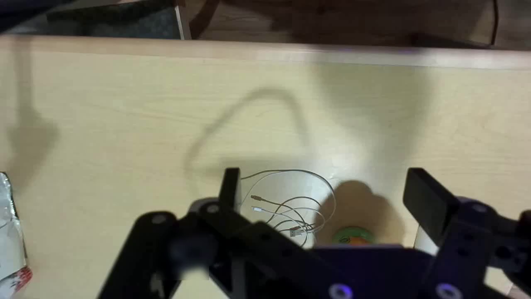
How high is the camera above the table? 21.0 inches
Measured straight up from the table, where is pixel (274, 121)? 0.0 inches
